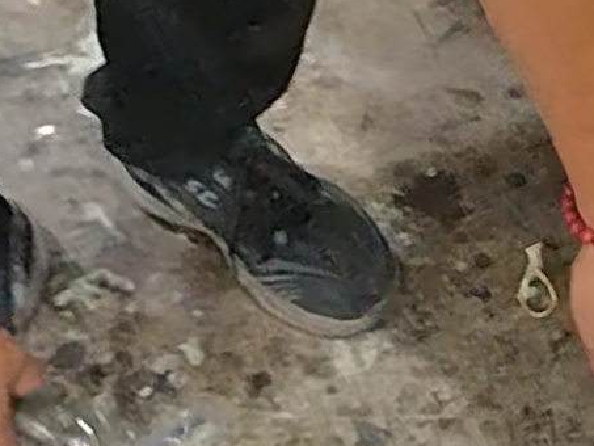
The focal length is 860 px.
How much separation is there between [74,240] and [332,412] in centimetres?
25.8

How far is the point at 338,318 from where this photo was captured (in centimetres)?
60.9

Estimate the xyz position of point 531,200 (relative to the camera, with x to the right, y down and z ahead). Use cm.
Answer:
(19.6, -1.9, 69.3)

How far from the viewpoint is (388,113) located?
771 mm

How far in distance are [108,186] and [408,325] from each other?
279 millimetres

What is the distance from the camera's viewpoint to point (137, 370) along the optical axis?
64.4 cm

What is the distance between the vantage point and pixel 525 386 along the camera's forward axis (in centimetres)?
58.9

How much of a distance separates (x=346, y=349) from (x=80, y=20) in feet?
1.553

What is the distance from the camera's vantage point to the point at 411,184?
724mm

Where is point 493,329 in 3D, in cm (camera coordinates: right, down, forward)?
(14.7, 8.0, 62.2)

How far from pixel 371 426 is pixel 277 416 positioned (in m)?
0.065

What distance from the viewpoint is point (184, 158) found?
2.103ft

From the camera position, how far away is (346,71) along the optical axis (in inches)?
32.07

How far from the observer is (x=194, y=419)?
610 millimetres

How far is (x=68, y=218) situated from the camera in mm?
738

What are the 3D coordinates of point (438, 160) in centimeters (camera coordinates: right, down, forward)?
(12.5, -5.3, 73.4)
